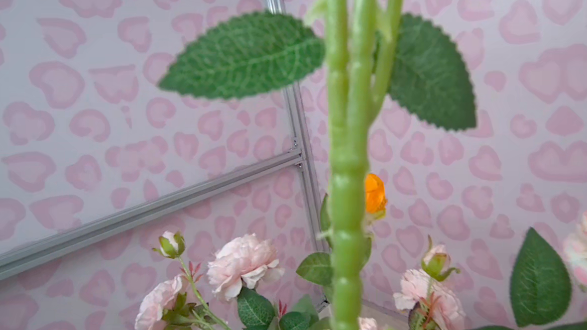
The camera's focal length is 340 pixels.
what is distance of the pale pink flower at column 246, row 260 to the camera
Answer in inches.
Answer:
The camera is 13.2 inches from the pale pink flower at column 246, row 260.
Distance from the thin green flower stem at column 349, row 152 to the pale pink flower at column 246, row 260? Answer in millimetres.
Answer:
About 307 millimetres apart.
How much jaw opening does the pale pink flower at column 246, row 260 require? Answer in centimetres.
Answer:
I'd put it at 5.0 centimetres.
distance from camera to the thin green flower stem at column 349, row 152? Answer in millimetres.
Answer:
59 millimetres from the camera.
